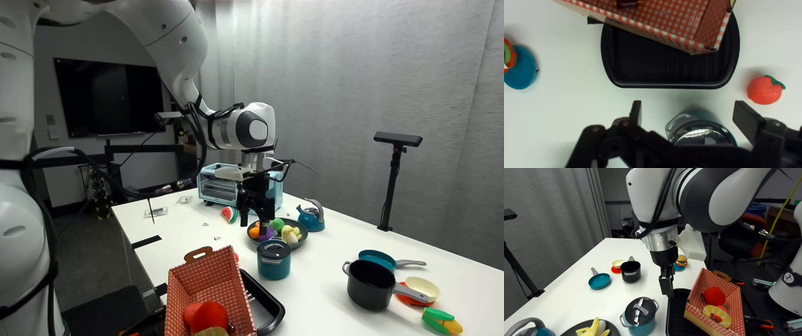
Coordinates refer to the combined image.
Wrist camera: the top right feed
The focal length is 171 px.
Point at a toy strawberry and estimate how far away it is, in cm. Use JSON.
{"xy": [765, 89], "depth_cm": 29.3}
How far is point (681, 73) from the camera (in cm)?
34.6
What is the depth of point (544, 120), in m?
0.411
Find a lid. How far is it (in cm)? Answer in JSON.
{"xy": [695, 135], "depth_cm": 26.9}
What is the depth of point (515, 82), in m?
0.398
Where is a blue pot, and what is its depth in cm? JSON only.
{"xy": [702, 113], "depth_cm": 31.7}
